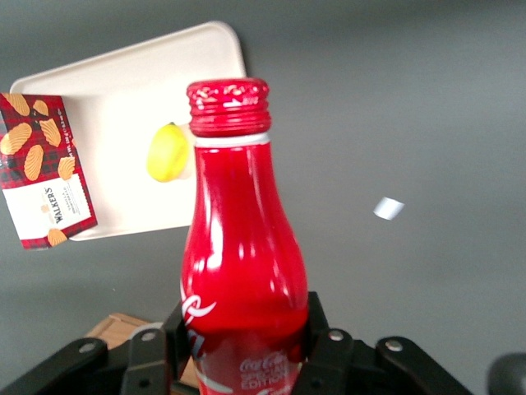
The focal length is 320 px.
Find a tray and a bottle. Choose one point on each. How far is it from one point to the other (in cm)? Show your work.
Tray: at (121, 94), depth ≈ 45.5 cm
Bottle: at (245, 292), depth ≈ 10.6 cm
Difference in the image plane ≈ 27.2 cm
Depth difference = 45.5 − 10.6 = 34.9 cm
Straight-line distance = √(difference in the image plane² + depth difference²) = √(27.2² + 34.9²) = 44.2 cm
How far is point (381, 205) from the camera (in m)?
0.443
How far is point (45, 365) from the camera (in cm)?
9.2
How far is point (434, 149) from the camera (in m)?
0.411
